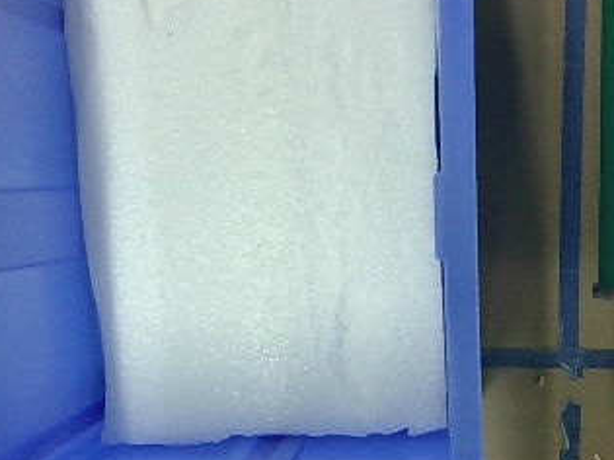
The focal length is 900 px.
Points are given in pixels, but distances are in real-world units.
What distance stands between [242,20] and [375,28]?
0.198ft

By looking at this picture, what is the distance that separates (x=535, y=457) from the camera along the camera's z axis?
1.448 ft

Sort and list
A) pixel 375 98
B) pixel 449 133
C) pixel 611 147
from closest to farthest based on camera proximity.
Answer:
pixel 449 133
pixel 611 147
pixel 375 98

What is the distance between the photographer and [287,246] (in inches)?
16.61

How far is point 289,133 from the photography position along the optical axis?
420mm

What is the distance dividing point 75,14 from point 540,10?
0.713ft

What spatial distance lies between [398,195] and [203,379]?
12.6 centimetres

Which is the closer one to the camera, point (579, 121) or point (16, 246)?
point (16, 246)

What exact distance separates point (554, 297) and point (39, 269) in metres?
0.239

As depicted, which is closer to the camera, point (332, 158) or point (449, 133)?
point (449, 133)

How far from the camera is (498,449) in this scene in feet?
1.456

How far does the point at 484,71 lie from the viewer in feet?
1.435

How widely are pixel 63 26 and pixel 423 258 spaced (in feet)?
0.649

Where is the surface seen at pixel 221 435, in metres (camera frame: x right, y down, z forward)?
(-0.041, 0.098, 0.430)

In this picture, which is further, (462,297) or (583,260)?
(583,260)

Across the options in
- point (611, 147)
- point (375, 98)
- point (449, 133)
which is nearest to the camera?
point (449, 133)

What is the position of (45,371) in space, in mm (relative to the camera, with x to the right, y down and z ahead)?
(-113, 62, 400)

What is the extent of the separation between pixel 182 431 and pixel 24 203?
128mm

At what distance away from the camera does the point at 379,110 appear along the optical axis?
0.414m

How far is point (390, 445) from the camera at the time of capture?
41.5 cm

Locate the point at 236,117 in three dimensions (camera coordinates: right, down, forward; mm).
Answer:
(-32, -51, 424)

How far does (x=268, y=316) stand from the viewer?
0.424 metres

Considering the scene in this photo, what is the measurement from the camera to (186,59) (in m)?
0.427
